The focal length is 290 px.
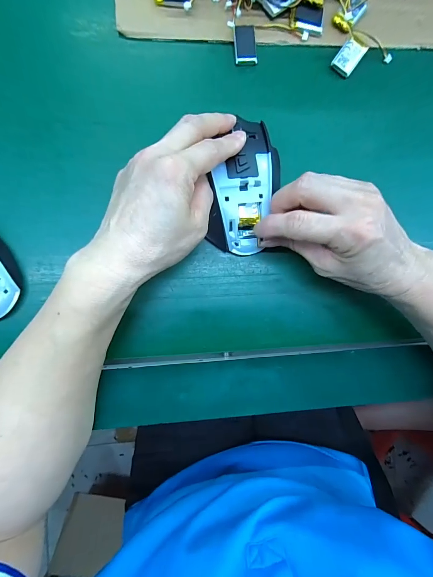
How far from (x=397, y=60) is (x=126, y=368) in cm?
38.6

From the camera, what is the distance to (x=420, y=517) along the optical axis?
42.45 inches

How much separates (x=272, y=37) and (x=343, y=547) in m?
0.409

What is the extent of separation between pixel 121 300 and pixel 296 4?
0.993 feet

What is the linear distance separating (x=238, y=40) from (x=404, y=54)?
0.544ft

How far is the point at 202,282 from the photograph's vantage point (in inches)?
10.29

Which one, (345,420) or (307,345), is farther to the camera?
(345,420)

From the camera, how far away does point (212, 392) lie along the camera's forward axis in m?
0.250

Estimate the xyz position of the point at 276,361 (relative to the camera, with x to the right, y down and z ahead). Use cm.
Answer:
(5.4, 6.5, 26.2)

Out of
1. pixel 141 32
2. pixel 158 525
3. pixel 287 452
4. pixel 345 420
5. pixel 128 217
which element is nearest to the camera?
pixel 128 217

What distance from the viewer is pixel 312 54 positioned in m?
0.277

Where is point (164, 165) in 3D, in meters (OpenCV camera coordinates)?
(-0.032, -0.075, 0.179)

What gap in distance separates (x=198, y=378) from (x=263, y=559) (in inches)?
4.98

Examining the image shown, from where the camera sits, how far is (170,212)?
18.3 centimetres

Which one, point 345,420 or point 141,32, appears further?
point 345,420

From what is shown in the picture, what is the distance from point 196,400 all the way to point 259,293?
0.352 feet

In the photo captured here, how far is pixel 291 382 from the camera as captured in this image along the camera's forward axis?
0.264 m

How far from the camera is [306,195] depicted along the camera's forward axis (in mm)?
201

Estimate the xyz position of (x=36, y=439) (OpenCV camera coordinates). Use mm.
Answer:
(-112, 94, 182)

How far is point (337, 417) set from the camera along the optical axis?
1.417 feet

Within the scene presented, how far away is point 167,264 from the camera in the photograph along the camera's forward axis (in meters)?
0.203

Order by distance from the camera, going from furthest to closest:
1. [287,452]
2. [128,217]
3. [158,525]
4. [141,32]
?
[287,452]
[141,32]
[158,525]
[128,217]

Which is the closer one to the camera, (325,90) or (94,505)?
(325,90)
